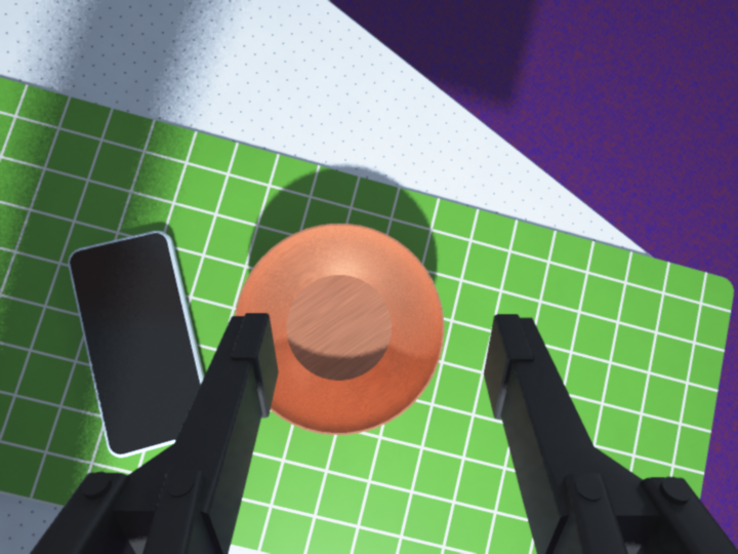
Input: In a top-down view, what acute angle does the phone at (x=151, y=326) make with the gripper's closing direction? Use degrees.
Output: 75°
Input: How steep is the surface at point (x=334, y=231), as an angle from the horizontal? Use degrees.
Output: 67°
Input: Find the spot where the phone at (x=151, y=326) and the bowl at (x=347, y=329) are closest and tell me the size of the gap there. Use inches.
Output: 1.8 in
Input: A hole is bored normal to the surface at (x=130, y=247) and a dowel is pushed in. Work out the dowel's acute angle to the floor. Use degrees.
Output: 90°
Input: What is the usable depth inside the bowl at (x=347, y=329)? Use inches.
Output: 1.6 in
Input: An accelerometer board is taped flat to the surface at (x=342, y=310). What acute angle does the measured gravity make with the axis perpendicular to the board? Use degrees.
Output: 0°
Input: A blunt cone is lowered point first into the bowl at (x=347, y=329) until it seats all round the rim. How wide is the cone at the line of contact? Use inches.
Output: 5.5 in
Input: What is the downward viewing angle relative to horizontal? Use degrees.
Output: 82°
